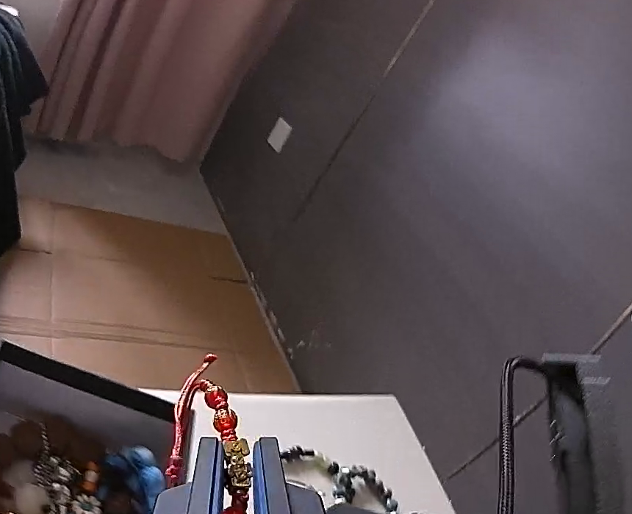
[INFO] the spot at pixel (599, 415) distance from viewpoint: 6.2 inches.
[INFO] estimated depth of the black box @ (56, 404): 7.5 inches.
[INFO] farther from viewpoint the spot at pixel (3, 240) vs the spot at pixel (21, 415): The spot at pixel (3, 240).
